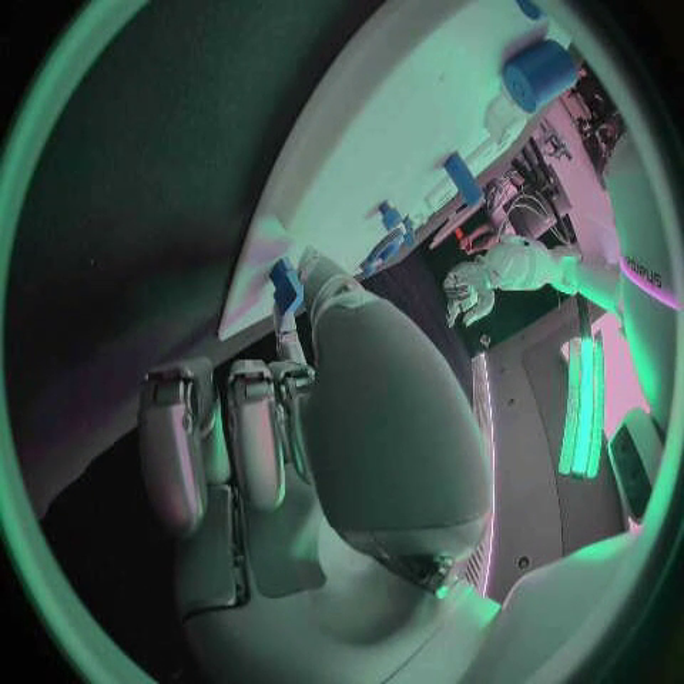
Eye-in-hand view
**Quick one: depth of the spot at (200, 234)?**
The camera is 6.4 centimetres from the spot at (200, 234).

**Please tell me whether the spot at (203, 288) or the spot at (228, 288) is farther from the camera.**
The spot at (228, 288) sits farther back.

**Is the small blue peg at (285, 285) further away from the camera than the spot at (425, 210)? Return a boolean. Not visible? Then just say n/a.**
false

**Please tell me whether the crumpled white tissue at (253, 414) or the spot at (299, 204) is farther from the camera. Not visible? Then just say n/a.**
n/a

